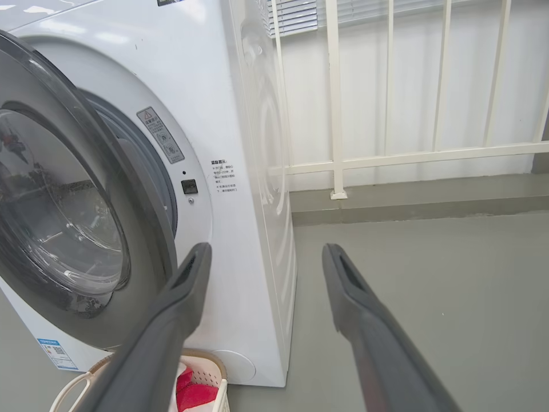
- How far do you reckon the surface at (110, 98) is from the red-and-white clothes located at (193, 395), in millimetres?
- Roughly 544 millimetres.
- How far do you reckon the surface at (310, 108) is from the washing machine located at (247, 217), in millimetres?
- Roughly 1062 millimetres.
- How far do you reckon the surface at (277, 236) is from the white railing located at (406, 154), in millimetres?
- Roughly 976 millimetres.
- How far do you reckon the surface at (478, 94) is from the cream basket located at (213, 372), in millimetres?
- Roughly 1457 millimetres.
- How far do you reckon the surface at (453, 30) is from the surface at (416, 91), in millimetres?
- Roughly 249 millimetres.
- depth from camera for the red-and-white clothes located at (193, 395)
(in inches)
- It's 20.0 inches away.
